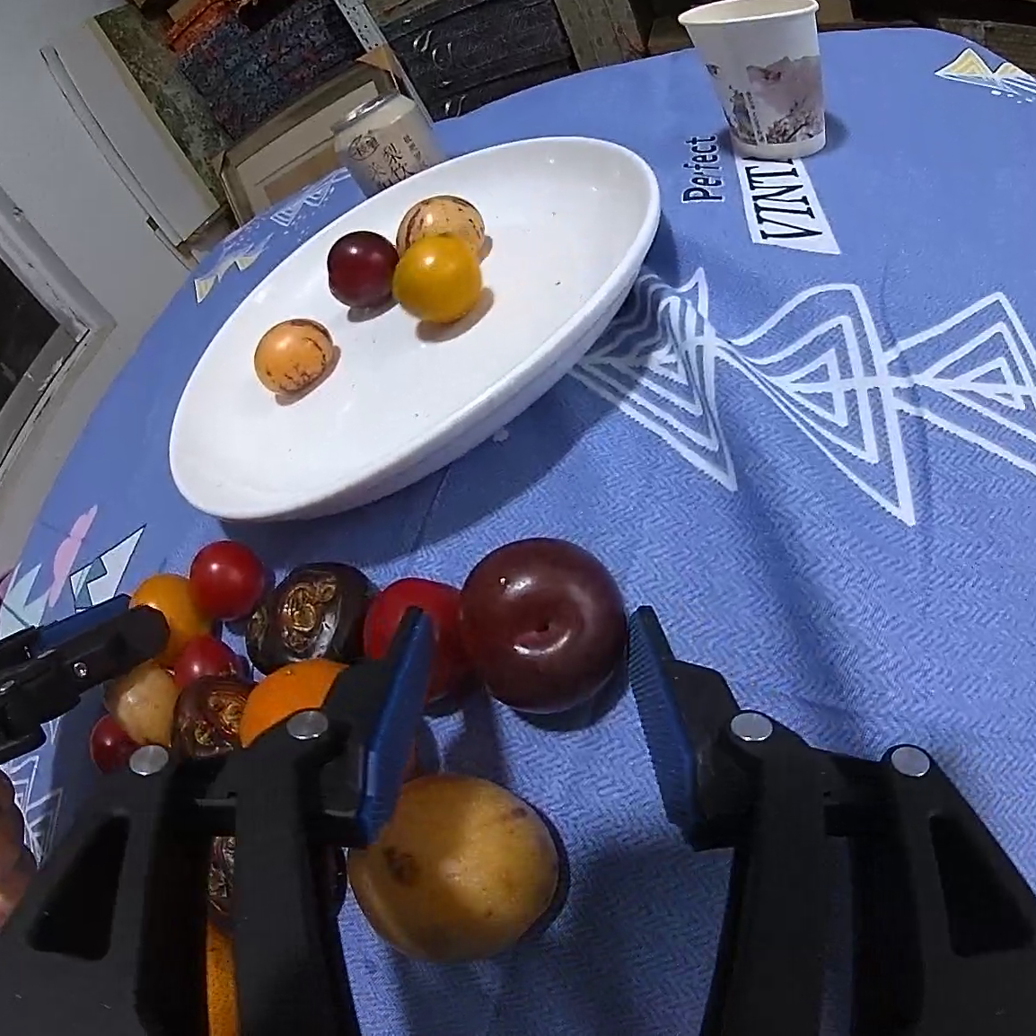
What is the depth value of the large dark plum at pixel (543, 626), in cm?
Roughly 11 centimeters
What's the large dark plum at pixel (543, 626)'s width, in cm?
Roughly 4 centimeters
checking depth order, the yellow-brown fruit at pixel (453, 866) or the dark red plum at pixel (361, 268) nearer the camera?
The yellow-brown fruit
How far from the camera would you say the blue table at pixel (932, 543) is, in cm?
Roughly 11 centimeters
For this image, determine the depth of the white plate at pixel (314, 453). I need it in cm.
Roughly 22 centimeters
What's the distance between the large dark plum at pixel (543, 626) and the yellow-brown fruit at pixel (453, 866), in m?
Roughly 0.05 meters
